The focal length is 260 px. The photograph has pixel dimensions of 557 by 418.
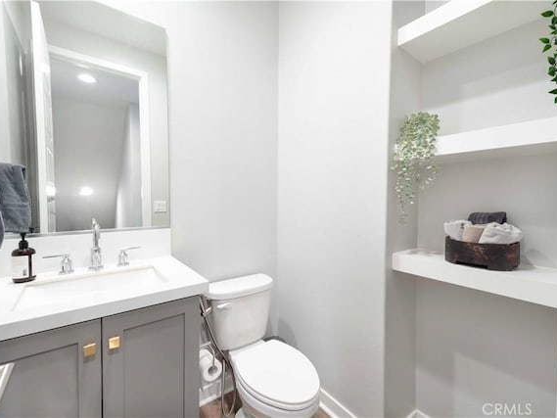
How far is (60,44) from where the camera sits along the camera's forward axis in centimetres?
119

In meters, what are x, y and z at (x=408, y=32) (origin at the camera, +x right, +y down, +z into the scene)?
(0.58, -0.78, 1.14)

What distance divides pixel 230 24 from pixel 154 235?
1.30 meters

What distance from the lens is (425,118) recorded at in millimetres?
1118

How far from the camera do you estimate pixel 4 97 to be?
1.06 metres

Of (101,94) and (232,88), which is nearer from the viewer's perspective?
(101,94)

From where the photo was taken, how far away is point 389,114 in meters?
1.16

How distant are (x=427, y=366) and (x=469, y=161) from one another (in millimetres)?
1057

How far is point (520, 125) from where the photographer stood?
2.92ft

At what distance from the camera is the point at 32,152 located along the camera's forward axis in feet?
3.75

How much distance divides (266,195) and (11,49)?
132 centimetres

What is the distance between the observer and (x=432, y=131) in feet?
3.62

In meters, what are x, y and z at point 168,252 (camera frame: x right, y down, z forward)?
(-0.58, 0.23, 1.41)

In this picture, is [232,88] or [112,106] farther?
[232,88]

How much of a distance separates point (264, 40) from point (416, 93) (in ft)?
3.34

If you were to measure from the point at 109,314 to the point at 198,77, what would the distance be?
4.06ft

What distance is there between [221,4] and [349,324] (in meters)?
1.93

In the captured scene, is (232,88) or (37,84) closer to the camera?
(37,84)

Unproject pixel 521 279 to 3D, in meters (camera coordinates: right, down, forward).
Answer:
(0.85, 0.25, 0.89)

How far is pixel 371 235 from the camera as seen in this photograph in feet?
4.08

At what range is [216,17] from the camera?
1518 millimetres
